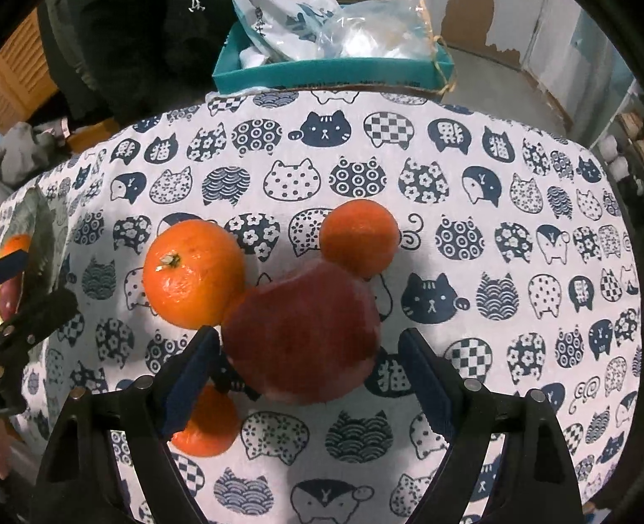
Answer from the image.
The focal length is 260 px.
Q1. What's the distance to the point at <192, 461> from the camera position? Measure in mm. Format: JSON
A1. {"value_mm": 117}

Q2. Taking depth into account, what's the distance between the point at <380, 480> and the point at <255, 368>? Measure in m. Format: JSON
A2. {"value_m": 0.110}

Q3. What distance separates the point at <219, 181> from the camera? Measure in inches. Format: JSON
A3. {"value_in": 7.2}

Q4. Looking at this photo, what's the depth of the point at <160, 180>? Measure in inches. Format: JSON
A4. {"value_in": 7.2}

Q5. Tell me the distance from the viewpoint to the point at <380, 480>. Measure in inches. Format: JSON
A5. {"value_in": 4.4}

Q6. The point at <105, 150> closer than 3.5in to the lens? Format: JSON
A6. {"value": false}

